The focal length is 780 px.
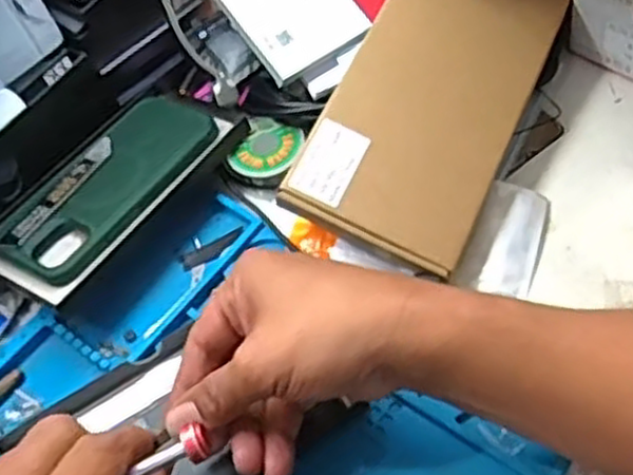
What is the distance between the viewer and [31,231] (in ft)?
1.715

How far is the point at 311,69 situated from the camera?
0.537m

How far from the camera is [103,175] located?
1.796 feet

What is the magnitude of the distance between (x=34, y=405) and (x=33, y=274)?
0.250 ft

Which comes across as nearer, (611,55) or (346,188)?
(346,188)

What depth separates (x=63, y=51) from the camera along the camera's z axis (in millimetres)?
547

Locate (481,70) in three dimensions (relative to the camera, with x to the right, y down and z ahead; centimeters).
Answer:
(11.2, -11.3, 51.2)

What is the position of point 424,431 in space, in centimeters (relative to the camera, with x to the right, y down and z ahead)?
(6.1, 10.6, 44.2)

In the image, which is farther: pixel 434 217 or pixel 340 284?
pixel 434 217

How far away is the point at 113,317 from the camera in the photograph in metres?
0.523

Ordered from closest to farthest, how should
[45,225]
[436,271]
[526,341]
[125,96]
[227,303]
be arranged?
[526,341] < [227,303] < [436,271] < [45,225] < [125,96]

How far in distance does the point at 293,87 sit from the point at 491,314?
0.858 feet

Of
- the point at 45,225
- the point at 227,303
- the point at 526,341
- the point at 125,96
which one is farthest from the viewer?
the point at 125,96

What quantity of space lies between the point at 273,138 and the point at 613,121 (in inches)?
9.57

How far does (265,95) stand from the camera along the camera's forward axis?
1.842 feet

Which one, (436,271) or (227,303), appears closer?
(227,303)

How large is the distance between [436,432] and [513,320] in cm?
11.8

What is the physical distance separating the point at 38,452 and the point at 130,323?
0.587 ft

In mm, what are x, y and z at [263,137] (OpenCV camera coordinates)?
(-36, -70, 553)

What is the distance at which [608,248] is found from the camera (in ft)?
1.575

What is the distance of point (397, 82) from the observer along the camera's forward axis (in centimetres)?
50.2

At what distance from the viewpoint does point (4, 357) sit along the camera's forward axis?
1.677 ft

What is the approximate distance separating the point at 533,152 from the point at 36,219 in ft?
1.089
